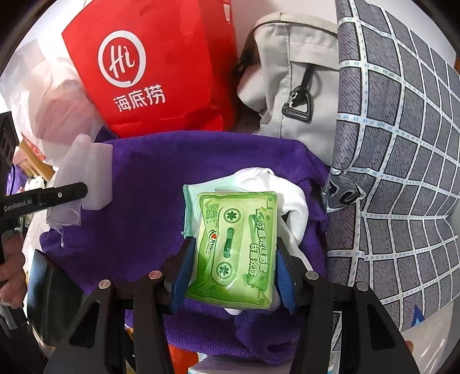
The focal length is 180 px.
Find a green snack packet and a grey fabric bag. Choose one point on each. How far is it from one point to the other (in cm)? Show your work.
Green snack packet: pixel (233, 265), depth ~ 9.5 cm
Grey fabric bag: pixel (266, 53), depth ~ 13.9 cm
Gap across the image ~ 19.0 cm
Depth gap = 13.9 - 9.5 = 4.4 cm
Distance = sqrt(gap across the image**2 + depth gap**2) = sqrt(19.0**2 + 4.4**2) = 19.5 cm
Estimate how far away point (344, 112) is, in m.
0.099
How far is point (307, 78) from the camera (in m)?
0.138
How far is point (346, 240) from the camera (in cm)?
11.2
